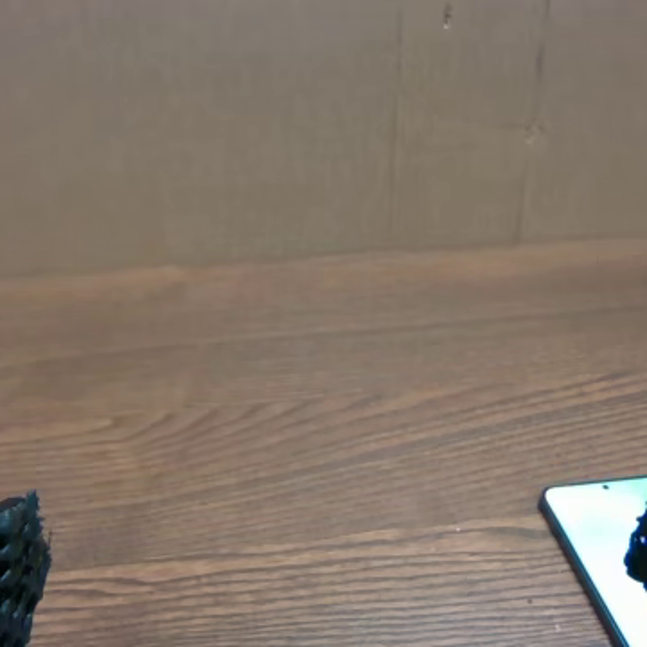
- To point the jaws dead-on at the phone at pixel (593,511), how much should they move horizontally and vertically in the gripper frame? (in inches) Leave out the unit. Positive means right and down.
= 5.6, 5.9
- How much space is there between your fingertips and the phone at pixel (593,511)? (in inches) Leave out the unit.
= 10.3
